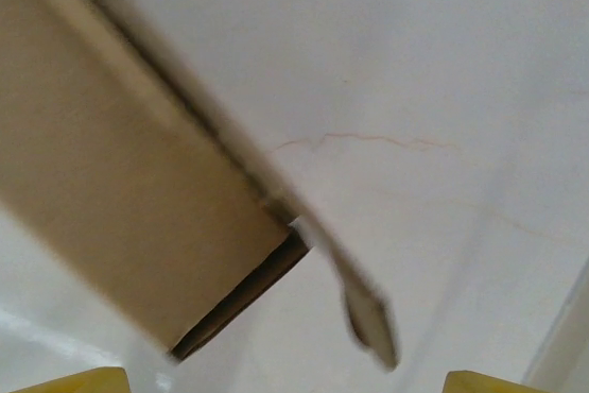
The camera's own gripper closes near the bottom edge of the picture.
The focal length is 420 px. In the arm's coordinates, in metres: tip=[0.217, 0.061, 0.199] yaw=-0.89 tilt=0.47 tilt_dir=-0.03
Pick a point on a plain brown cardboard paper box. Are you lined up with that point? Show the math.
Plain brown cardboard paper box: pixel (102, 164)
Where the gripper would land: (196, 258)
Offset right in the image ≈ -0.040 m
Offset up in the image ≈ 0.051 m
Image right, in the arm's axes = (cos(yaw), sin(yaw)) = (cos(-0.89), sin(-0.89)) = (0.629, -0.777)
Image up, in the arm's axes = (-sin(yaw), cos(yaw)) = (0.777, 0.629)
Move = offset right × image right + offset up × image up = -0.040 × (0.629, -0.777) + 0.051 × (0.777, 0.629) = (0.014, 0.063) m
Target = tip + move = (0.217, 0.061) + (0.014, 0.063) = (0.231, 0.124) m
Length of the move = √(0.014² + 0.063²) = 0.065 m
Lined up (within 0.02 m)? 0.065 ≥ 0.02, so no
